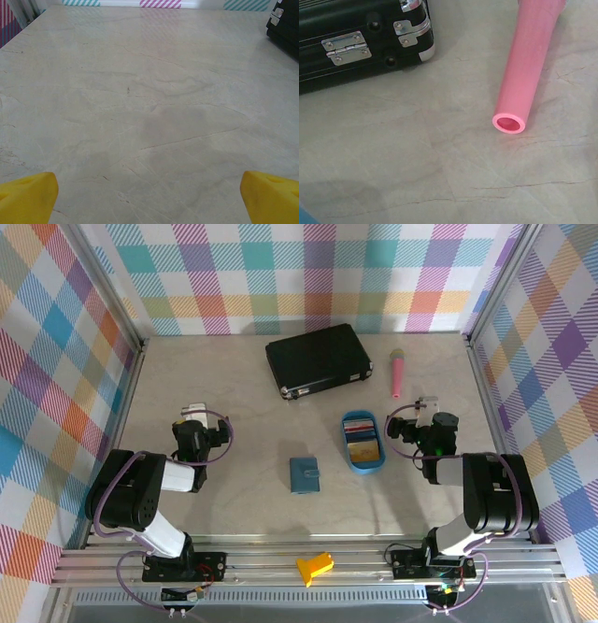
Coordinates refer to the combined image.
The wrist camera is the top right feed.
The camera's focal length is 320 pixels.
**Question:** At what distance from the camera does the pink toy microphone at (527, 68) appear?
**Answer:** about 21.3 centimetres

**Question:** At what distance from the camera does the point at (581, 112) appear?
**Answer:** about 20.7 centimetres

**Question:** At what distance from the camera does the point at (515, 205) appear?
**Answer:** about 17.1 centimetres

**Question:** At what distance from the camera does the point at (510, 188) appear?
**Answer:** about 18.0 centimetres

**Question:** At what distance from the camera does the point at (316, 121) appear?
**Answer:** about 26.2 centimetres

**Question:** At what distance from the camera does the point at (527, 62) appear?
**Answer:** about 21.6 centimetres

